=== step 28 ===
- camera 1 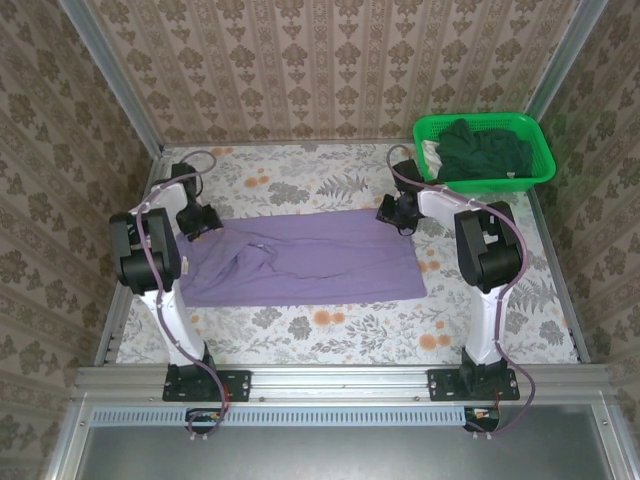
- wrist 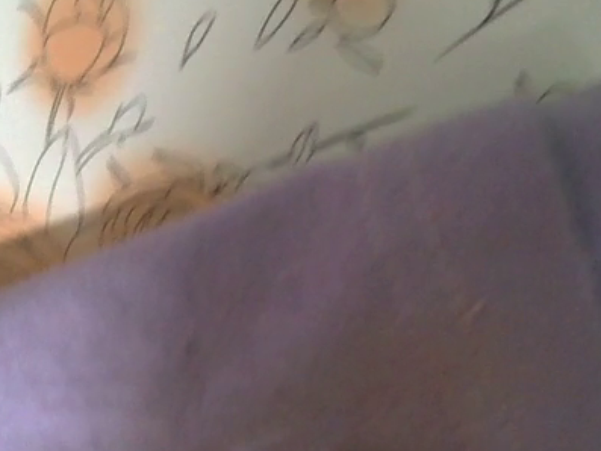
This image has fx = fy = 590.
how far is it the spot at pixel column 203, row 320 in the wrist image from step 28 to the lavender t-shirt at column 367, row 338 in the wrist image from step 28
The distance separating the spot at pixel column 203, row 320 in the wrist image from step 28 and the lavender t-shirt at column 367, row 338 in the wrist image from step 28 is roughly 1.1 inches.
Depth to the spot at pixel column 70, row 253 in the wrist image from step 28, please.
The spot at pixel column 70, row 253 in the wrist image from step 28 has a depth from the camera of 4.1 inches.
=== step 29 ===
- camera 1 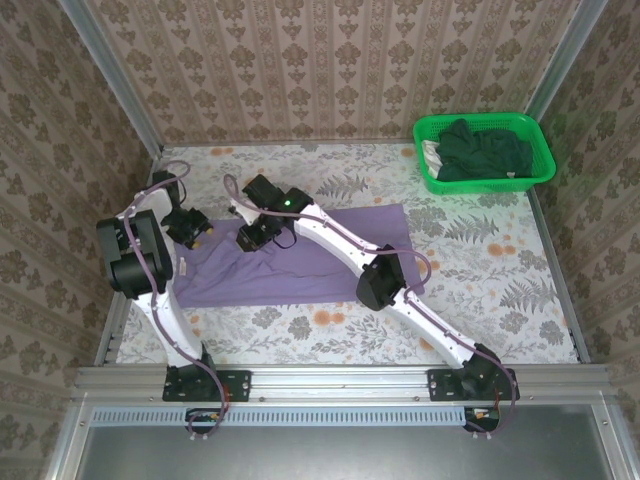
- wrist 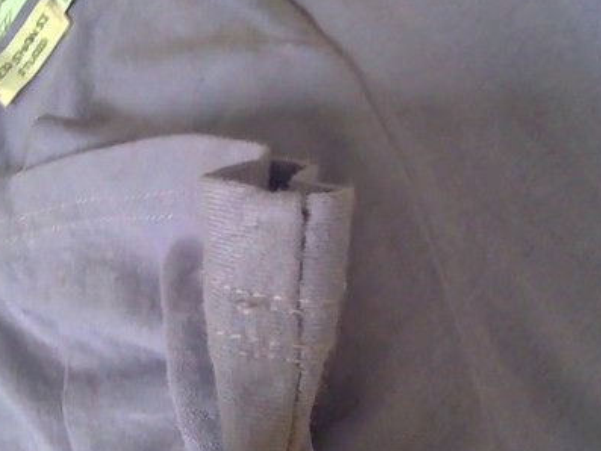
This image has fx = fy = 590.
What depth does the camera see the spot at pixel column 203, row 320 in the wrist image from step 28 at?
The scene depth at the spot at pixel column 203, row 320 in the wrist image from step 28 is 3.8 inches.
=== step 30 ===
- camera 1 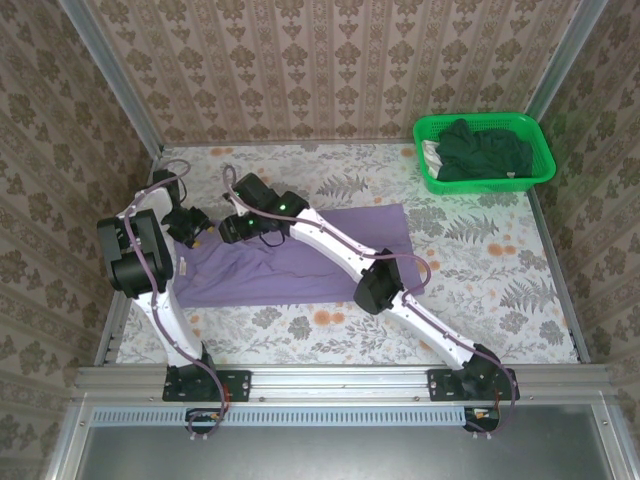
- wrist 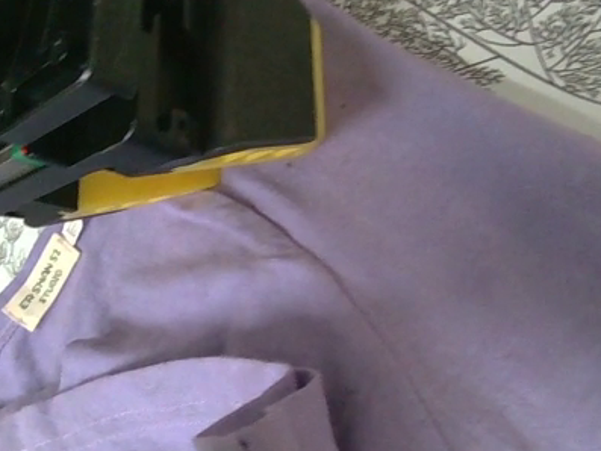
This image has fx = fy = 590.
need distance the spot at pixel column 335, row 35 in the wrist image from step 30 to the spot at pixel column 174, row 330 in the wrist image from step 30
distance from the spot at pixel column 335, row 35 in the wrist image from step 30 to the spot at pixel column 174, row 330 in the wrist image from step 30 is roughly 4.7 inches
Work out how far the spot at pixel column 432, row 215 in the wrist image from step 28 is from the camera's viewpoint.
The spot at pixel column 432, row 215 in the wrist image from step 28 sits 3.4 inches from the camera.
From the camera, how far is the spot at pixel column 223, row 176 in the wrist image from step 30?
The spot at pixel column 223, row 176 in the wrist image from step 30 lies at roughly 8.5 inches from the camera.
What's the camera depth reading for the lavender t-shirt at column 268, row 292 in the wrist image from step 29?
Judging by eye, the lavender t-shirt at column 268, row 292 in the wrist image from step 29 is 2.8 inches from the camera.
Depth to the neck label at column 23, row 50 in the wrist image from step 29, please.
The scene depth at the neck label at column 23, row 50 in the wrist image from step 29 is 8.4 inches.
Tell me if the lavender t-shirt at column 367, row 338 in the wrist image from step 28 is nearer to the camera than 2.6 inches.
nope
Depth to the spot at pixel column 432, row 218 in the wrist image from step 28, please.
Measured from the camera, the spot at pixel column 432, row 218 in the wrist image from step 28 is 3.4 inches away.
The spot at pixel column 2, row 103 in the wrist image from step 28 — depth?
Relative to the camera, the spot at pixel column 2, row 103 in the wrist image from step 28 sits at a depth of 4.1 inches.
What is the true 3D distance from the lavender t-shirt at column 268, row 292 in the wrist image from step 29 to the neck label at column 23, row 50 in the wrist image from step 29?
The lavender t-shirt at column 268, row 292 in the wrist image from step 29 and the neck label at column 23, row 50 in the wrist image from step 29 are 7.4 inches apart.
